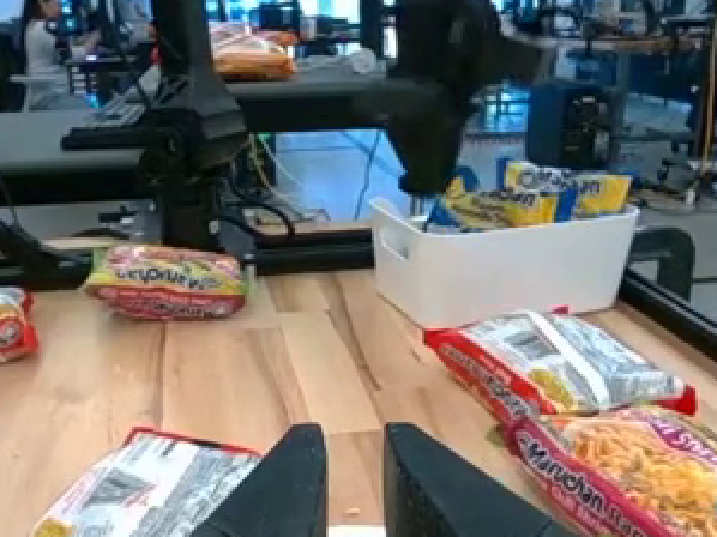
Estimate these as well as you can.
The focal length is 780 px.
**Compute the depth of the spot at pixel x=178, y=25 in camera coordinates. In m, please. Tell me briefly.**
The camera is separated from the spot at pixel x=178, y=25 by 0.672 m.

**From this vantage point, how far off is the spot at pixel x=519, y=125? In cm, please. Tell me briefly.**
From where the picture was taken, the spot at pixel x=519, y=125 is about 509.0 cm away.

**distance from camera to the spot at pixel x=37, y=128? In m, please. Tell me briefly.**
The distance from the camera to the spot at pixel x=37, y=128 is 1.164 m.

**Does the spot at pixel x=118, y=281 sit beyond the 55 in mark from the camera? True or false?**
false

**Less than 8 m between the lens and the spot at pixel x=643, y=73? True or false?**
true

